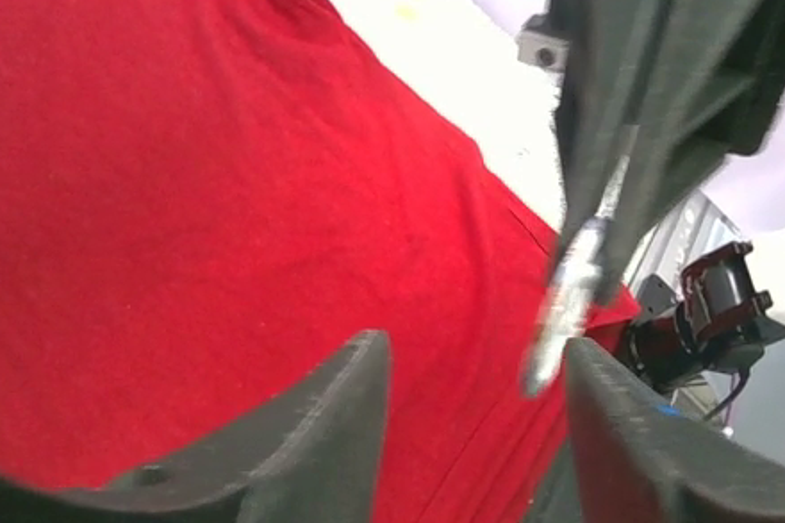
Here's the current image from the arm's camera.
- Looking down the gripper's axis, how far ahead of the tips is the red shirt located at (186, 188)?
- Along the tool axis, the red shirt located at (186, 188) sits beyond the tool tip by 0.251 meters.
- how much do we shift the wrist sideways to center the fingers on the red shirt located at (186, 188)
- Relative to the jaws, the side-to-side position of the red shirt located at (186, 188) is 0.194 meters left.
